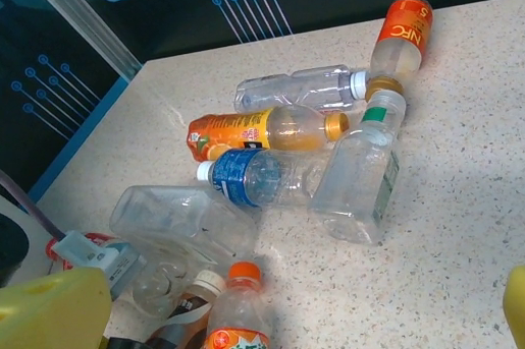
Camera's view: is leftward or rightward the way to push the orange-capped bottle seen at <237, 339> so it ends up touching the orange NFC bottle seen at <405, 34>? rightward
Working left-to-right across the frame, which of the orange NFC bottle seen at <405, 34> and the blue-label bottle seen at <242, 176> gets handled last, the blue-label bottle seen at <242, 176> or the orange NFC bottle seen at <405, 34>? the orange NFC bottle
With a dark bar growing down from the image's top, would the blue-label bottle seen at <242, 176> stay uncovered longer than the orange-capped bottle seen at <237, 339>? no
If someone wants to set a spoon beside the orange-capped bottle seen at <237, 339> on the same side as the gripper, which side, right or left, in the camera's view should they use? right
